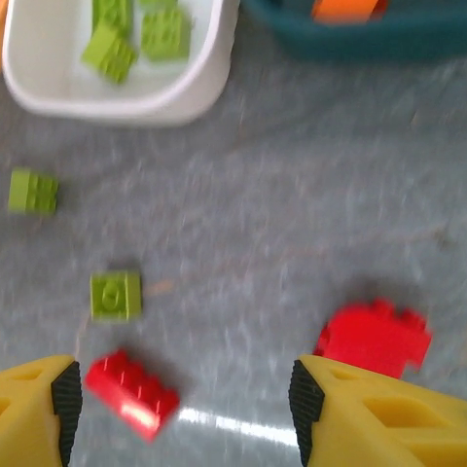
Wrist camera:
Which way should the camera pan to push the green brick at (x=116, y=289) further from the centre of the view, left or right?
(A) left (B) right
B
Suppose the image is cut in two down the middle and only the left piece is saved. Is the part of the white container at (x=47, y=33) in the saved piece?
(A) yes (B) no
A
